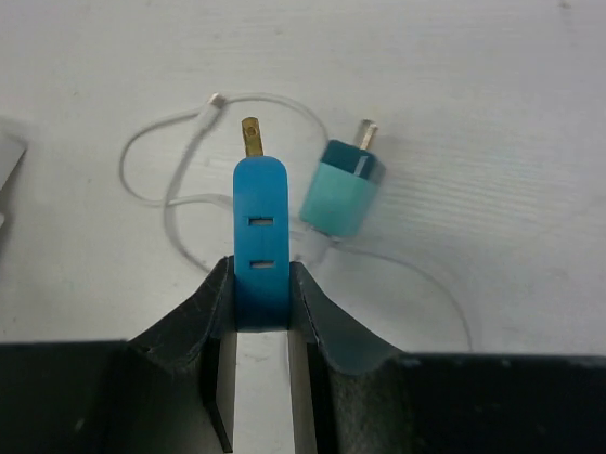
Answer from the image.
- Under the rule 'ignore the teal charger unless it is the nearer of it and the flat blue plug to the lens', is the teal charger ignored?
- yes
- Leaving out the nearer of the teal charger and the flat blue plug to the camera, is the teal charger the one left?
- yes
